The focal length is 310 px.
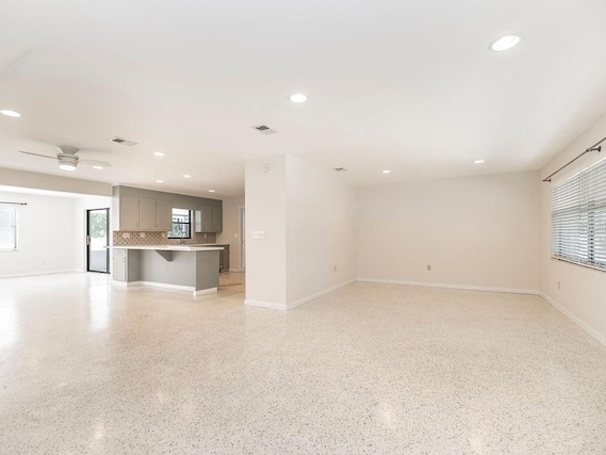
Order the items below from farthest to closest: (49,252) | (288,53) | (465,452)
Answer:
1. (49,252)
2. (288,53)
3. (465,452)

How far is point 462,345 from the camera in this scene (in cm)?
318

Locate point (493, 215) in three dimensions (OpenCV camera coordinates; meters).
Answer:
(3.73, -0.23, 6.12)

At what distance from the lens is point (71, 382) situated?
2389 millimetres

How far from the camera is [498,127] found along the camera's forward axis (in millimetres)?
3467

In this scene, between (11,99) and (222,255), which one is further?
(222,255)

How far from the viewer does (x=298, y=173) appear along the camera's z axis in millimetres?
4878

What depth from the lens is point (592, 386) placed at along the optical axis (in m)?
2.35

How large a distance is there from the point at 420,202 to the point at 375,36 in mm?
5417

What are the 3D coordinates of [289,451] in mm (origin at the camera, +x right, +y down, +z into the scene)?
(-74, 1183, 1650)

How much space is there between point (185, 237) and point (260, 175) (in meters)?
5.44

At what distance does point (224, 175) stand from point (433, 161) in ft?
12.6

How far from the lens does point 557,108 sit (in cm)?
294

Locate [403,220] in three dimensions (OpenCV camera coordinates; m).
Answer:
(2.23, -0.17, 6.95)

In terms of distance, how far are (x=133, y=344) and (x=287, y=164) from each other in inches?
116

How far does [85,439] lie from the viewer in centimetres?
173

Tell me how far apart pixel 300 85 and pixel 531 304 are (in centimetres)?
506

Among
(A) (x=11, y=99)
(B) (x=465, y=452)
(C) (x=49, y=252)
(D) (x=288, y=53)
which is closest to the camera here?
(B) (x=465, y=452)

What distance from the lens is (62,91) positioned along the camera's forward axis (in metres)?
2.51

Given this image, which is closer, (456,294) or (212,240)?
(456,294)

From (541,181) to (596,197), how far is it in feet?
8.04

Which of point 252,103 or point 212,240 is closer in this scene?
point 252,103

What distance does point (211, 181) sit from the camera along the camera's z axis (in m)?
6.93
